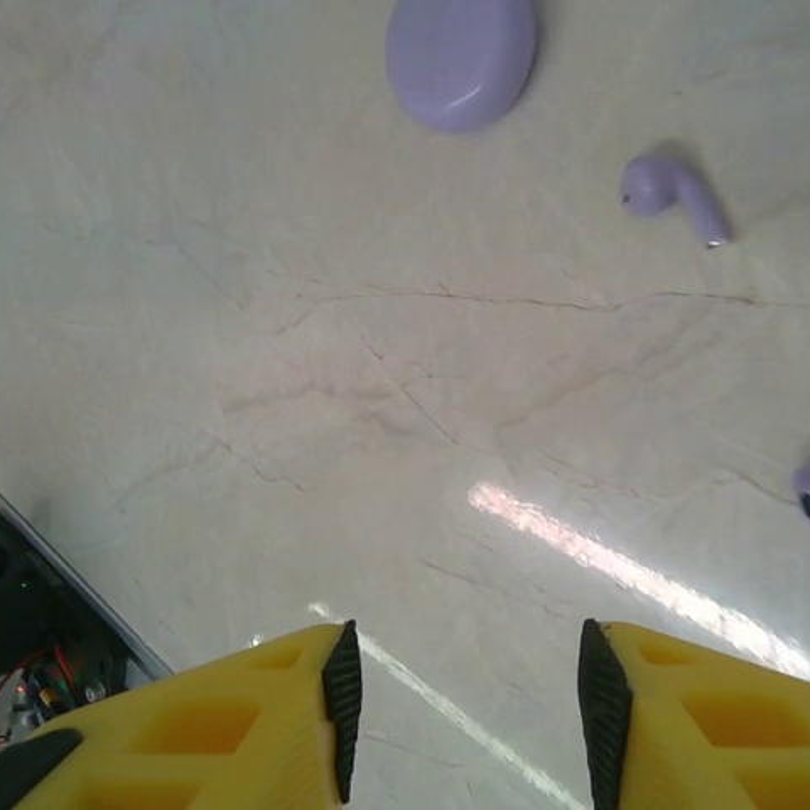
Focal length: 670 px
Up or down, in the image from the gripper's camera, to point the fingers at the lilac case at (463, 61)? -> Up, in its own frame.
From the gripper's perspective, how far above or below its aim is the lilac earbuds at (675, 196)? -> You need 4.5 cm up.
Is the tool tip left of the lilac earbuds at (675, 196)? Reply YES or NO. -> YES
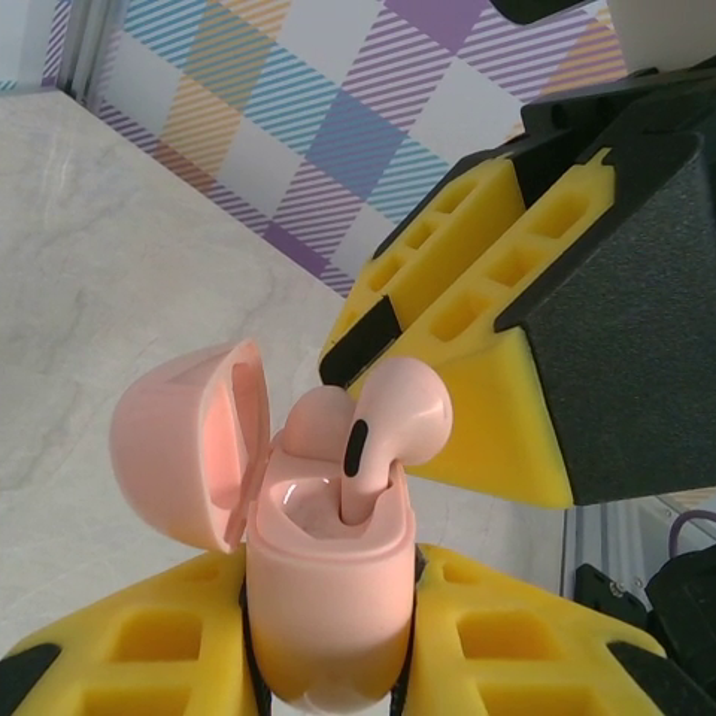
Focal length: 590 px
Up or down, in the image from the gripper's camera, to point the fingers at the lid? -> Up, in its own frame.
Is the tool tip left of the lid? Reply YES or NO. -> NO
